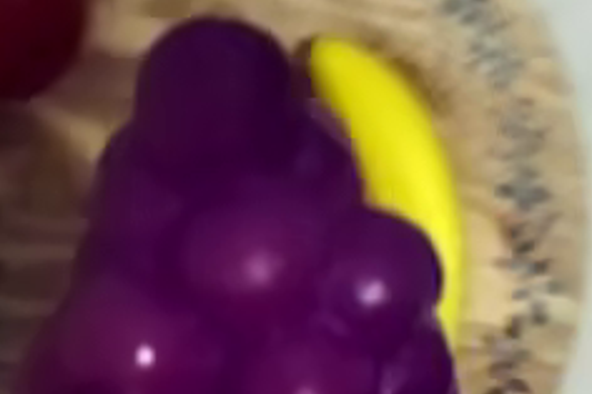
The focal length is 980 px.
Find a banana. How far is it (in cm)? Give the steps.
Pixel: (362, 89)
Endpoints: (340, 39), (463, 280)
Size in pixels = sqrt((463 - 340)**2 + (280 - 39)**2) = 271 px
Real size ~ 8.6 cm
Depth = focal length * real size / size in pixels = 980 * 8.6 / 271 = 31.1 cm
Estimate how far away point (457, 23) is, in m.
0.32
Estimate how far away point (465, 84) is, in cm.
32.5
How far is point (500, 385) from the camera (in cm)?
34.0
